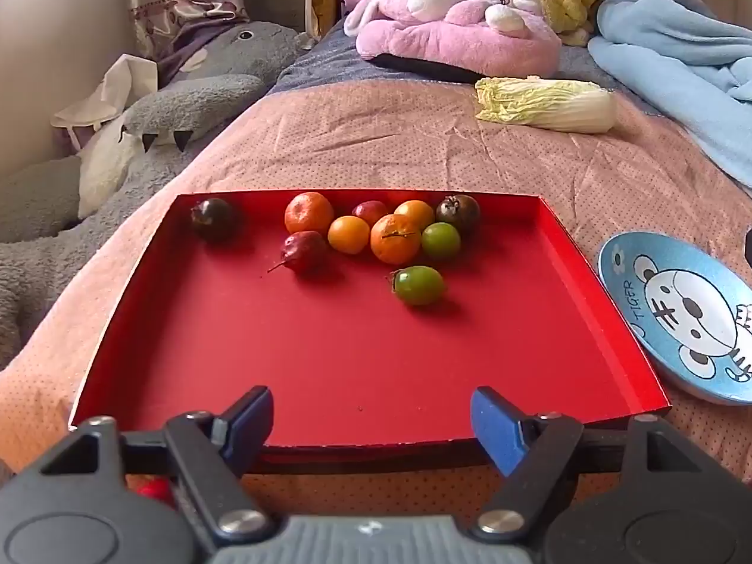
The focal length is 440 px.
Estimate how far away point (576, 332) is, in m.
0.301
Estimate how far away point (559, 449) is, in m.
0.080
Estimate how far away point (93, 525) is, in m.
0.053
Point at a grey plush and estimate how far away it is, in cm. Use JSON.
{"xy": [19, 276], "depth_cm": 57.9}
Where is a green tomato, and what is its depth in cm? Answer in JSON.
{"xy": [417, 284], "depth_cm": 30.5}
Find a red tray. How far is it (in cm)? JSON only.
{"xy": [367, 378], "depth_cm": 26.7}
